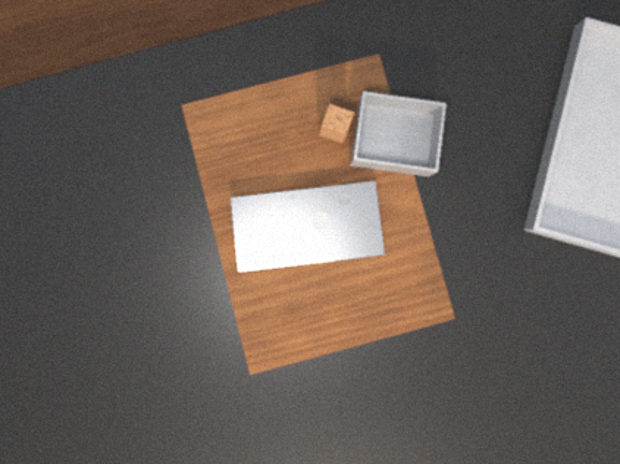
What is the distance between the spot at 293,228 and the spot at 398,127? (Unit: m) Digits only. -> 0.206
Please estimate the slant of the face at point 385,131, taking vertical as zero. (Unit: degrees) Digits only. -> 90
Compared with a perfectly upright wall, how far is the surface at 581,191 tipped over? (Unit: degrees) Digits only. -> 90
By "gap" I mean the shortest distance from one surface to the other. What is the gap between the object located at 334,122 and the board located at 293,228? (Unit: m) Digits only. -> 0.059
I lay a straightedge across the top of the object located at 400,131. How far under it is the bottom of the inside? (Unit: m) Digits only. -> 0.050
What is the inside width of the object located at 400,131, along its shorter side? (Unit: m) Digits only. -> 0.085
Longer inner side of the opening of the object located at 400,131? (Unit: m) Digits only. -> 0.104
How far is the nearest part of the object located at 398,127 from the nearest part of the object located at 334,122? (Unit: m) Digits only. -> 0.009
